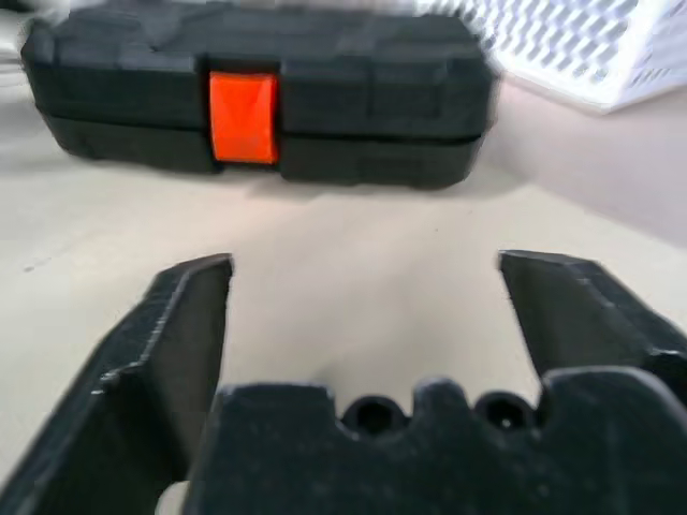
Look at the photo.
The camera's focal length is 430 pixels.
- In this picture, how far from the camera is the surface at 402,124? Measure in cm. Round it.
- Looks like 19 cm.
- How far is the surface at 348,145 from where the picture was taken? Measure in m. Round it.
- Around 0.19 m.
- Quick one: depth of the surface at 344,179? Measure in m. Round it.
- 0.21 m or so.
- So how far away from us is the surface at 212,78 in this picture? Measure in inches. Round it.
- Close to 7 in.
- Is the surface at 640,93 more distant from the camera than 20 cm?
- Yes.
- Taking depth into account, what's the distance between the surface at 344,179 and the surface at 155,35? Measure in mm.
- ~113 mm
